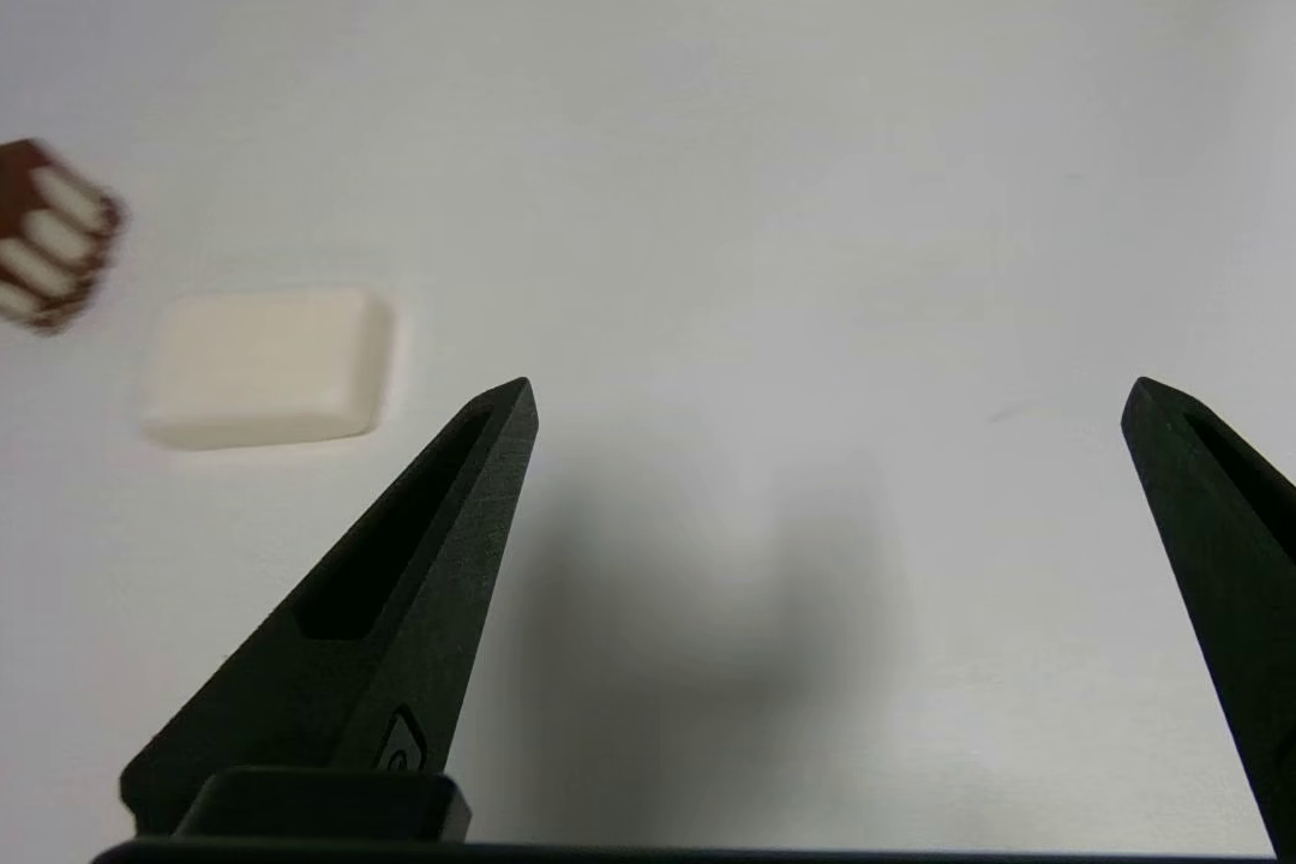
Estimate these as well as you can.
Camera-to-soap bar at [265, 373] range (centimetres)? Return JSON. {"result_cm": 28.7}
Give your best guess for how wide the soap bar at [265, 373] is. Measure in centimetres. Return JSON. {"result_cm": 5.8}
